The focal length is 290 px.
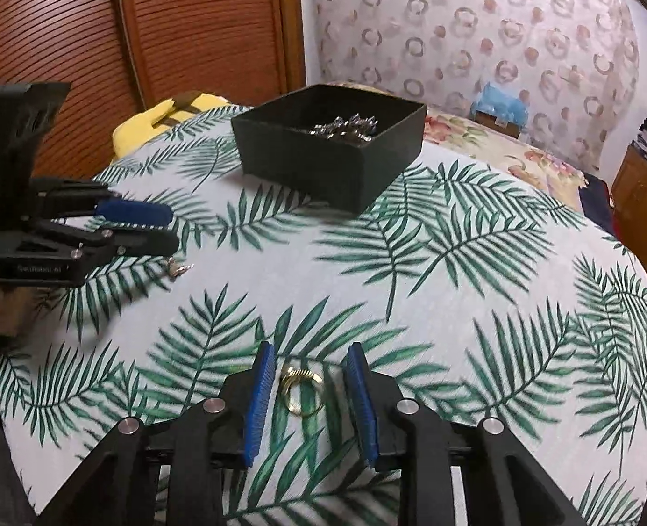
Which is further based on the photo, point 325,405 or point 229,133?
point 229,133

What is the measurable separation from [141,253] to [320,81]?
2.410 m

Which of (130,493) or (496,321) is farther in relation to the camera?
(496,321)

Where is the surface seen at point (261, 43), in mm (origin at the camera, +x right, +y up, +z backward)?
(-252, 955, -955)

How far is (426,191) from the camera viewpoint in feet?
0.743

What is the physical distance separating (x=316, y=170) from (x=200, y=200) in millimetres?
108

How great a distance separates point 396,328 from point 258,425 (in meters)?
0.092

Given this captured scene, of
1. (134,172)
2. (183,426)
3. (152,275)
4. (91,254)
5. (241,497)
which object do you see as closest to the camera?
(183,426)

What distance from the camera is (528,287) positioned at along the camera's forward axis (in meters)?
0.159

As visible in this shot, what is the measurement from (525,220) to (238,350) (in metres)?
0.245

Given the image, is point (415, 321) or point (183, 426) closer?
point (183, 426)

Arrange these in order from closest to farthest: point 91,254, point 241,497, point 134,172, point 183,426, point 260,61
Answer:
point 183,426, point 241,497, point 91,254, point 134,172, point 260,61

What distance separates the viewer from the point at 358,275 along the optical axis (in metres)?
0.171

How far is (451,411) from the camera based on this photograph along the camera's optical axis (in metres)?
0.115

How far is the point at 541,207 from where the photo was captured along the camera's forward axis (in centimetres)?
21.3

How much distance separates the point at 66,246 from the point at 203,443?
0.405ft

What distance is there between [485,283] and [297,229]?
0.432 ft

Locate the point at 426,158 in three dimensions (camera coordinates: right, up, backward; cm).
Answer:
(10.4, 10.6, -26.5)

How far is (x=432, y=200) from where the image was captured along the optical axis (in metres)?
0.219

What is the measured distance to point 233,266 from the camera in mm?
179

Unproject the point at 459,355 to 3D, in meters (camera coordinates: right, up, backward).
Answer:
(0.072, -0.047, -0.133)

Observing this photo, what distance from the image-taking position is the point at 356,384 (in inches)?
3.77

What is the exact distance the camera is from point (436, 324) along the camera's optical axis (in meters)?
0.147
